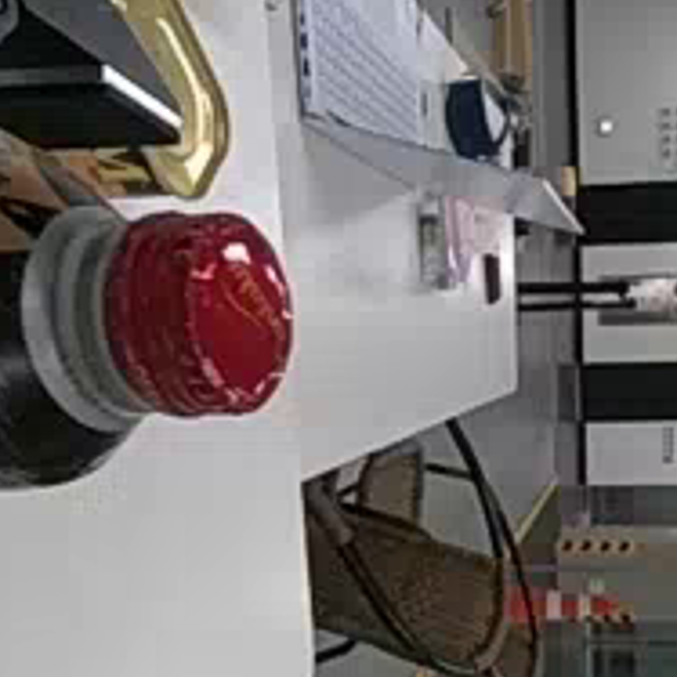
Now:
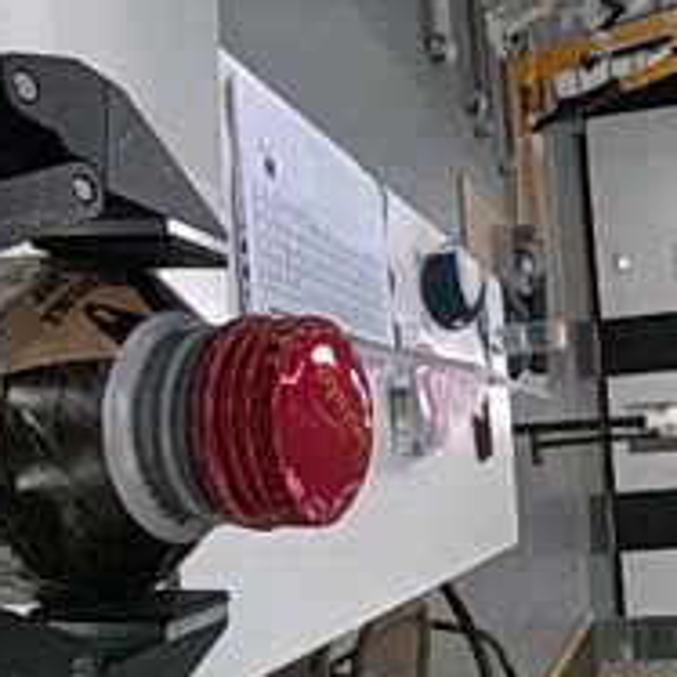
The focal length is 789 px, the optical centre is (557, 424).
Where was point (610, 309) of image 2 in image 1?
[589, 175]
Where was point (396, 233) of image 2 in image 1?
[426, 55]
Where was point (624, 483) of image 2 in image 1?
[593, 354]
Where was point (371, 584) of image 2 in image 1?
[402, 405]
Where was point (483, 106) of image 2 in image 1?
out of view
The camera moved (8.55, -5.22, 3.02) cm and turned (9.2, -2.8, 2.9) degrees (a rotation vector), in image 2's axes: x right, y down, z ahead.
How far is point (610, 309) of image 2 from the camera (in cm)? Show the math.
Same point in image 1: (589, 175)
Lens distortion: small
With the camera's turn undone = (589, 175) rotated by (-9.2, 2.8, -2.9) degrees = (617, 306)
Parallax in x = 617 - 610 = 7 px, too small to triangulate
Depth by eye ≈ 925.9 cm
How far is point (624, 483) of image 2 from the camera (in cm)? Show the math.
Same point in image 1: (593, 354)
Lens distortion: small
With the camera's turn undone = (593, 354) rotated by (-9.2, 2.8, -2.9) degrees = (631, 478)
Parallax in x = 631 - 624 = 7 px, too small to triangulate
Depth by eye ≈ 935.1 cm
